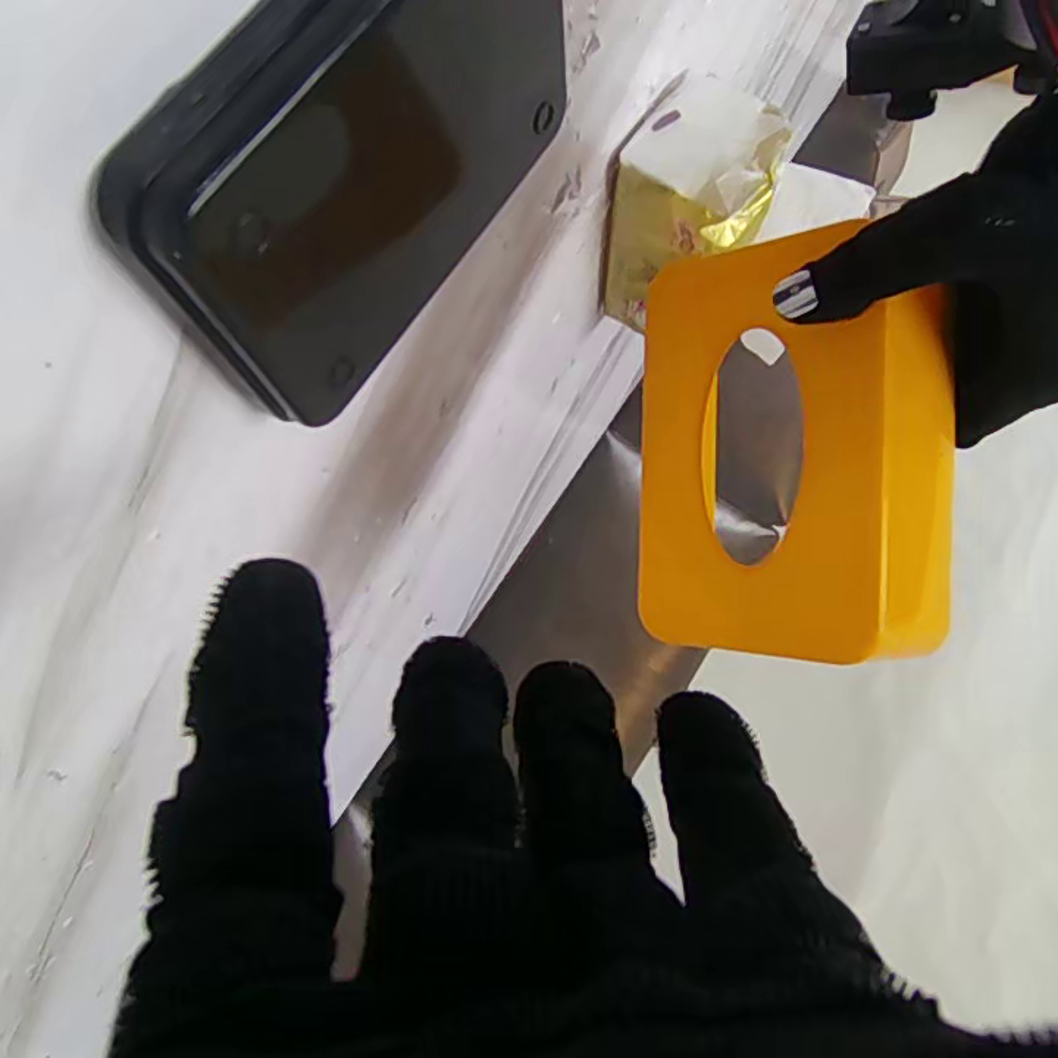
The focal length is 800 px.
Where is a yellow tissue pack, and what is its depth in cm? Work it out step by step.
Location: (703, 156)
Endpoints: (626, 324), (737, 90)
Size in the image = √((737 - 626)² + (324 - 90)²) = 259 px
Actual size ≈ 15.0 cm
Depth = focal length × actual size / size in the image = 800 × 15.0 / 259 = 46.3 cm
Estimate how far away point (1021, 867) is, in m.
0.631
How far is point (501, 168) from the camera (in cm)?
28.1
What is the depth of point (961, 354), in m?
0.316
